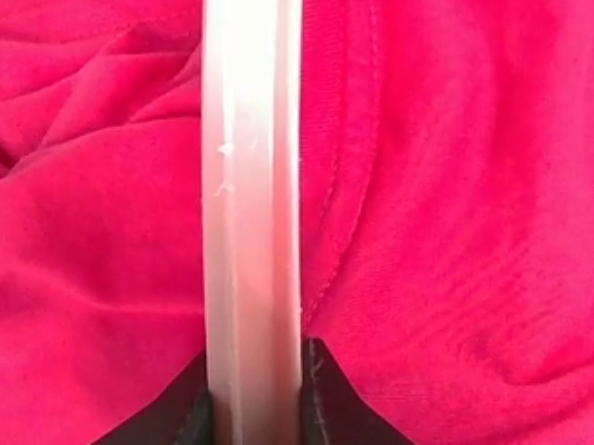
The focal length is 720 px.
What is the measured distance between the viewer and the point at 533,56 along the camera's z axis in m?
0.188

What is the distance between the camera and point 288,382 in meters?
0.113

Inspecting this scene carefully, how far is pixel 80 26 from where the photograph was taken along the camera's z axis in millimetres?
212

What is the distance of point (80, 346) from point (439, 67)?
120mm

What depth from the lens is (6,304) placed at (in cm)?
19.0

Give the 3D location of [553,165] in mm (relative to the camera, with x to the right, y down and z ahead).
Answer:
(66, -15, 186)

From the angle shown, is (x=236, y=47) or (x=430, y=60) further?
(x=430, y=60)

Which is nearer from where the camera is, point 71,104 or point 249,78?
point 249,78

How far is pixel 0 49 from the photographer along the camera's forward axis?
206 millimetres

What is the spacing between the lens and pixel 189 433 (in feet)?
0.302

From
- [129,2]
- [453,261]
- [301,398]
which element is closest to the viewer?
[301,398]

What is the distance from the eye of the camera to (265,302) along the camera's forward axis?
0.371 feet

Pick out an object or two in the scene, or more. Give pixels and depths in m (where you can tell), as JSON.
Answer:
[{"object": "hanger", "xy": [254, 149]}, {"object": "t-shirt", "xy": [526, 149], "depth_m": 0.187}]

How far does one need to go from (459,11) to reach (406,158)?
0.042m

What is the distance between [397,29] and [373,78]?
0.015 metres

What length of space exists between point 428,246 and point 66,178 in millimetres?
96

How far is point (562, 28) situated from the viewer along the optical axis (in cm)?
18.7

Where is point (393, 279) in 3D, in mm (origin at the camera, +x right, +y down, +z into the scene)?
(25, 15, 184)
